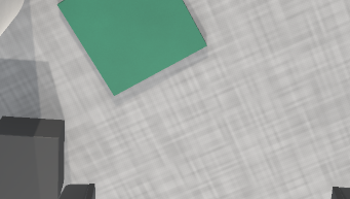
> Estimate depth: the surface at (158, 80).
About 17.3 inches.
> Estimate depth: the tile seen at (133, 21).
About 16.5 inches.
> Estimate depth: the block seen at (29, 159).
About 16.7 inches.
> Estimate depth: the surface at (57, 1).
About 16.5 inches.
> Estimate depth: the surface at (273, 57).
About 17.1 inches.
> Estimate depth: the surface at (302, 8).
About 16.7 inches.
